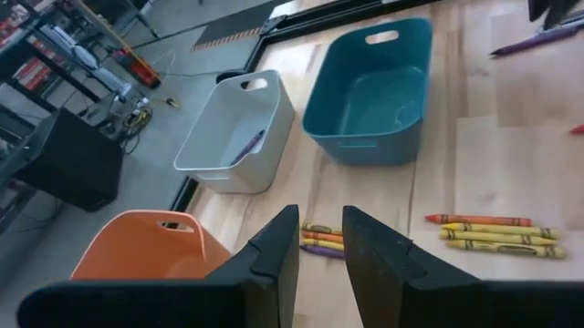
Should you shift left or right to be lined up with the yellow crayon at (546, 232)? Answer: Going by the photo, right.
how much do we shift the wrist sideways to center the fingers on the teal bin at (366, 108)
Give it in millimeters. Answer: Should be 97 millimeters to the right.
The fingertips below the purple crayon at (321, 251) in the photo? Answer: No.
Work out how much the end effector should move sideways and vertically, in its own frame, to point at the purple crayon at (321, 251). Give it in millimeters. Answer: Go 21 millimeters to the right and 156 millimeters down.
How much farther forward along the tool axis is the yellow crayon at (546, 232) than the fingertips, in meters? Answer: 0.130 meters ahead.
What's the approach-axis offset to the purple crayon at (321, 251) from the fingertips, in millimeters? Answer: Estimated 196 millimeters.
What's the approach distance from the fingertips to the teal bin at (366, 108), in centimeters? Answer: About 35.3 centimeters, forward only.
